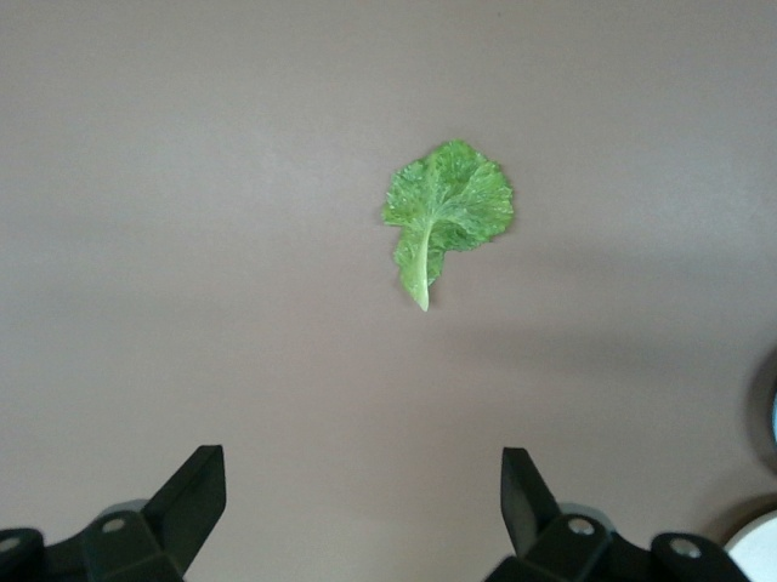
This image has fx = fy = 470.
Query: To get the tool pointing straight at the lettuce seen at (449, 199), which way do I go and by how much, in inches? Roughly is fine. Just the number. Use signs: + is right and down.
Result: (+3, -5)
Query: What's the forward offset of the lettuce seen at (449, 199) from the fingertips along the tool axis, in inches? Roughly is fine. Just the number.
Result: 13
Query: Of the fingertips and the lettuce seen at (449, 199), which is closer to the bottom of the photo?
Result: the fingertips
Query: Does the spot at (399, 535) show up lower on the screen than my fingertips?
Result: yes
